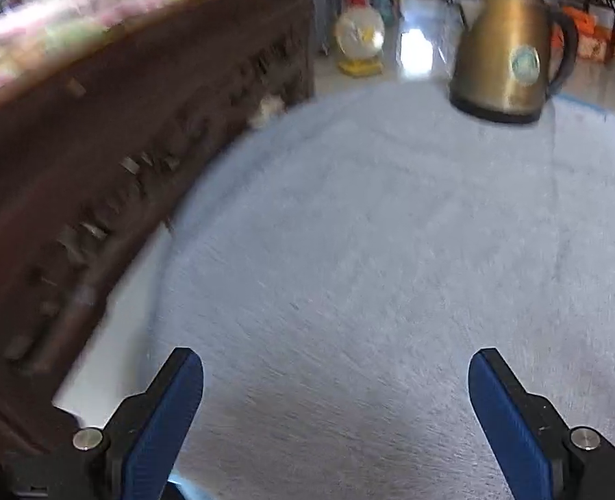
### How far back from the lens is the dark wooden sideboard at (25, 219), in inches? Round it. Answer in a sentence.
Seen from the camera, the dark wooden sideboard at (25, 219) lies at a depth of 10 inches.

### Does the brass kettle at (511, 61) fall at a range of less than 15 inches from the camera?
no

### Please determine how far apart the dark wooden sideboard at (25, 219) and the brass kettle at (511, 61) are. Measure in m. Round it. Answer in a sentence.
The dark wooden sideboard at (25, 219) and the brass kettle at (511, 61) sit about 0.60 meters from each other.

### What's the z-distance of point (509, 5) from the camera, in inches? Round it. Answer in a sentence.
The distance between the lens and point (509, 5) is 18 inches.

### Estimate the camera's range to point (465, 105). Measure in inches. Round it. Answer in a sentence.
The camera sees point (465, 105) at a depth of 23 inches.

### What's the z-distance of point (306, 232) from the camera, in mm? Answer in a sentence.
The z-distance from the camera to point (306, 232) is 413 millimeters.

